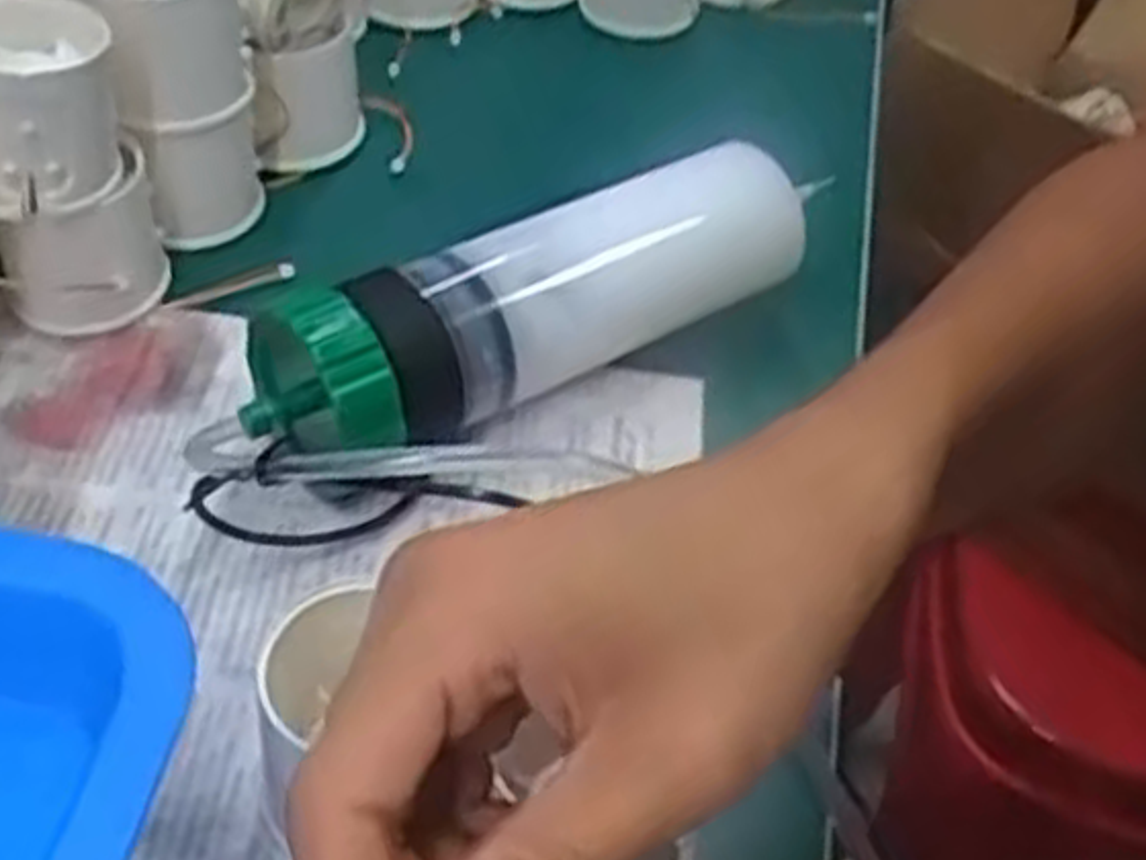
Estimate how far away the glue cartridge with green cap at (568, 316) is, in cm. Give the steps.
Edges: (240, 416), (807, 219)
Actual span ≈ 19.6 cm
Apparent span = √((807 − 240)² + (416 − 219)²) = 600 px
Focal length ≈ 1460 px
Depth = focal length × actual span ÷ apparent span = 1460 × 19.6 ÷ 600 = 47.7 cm
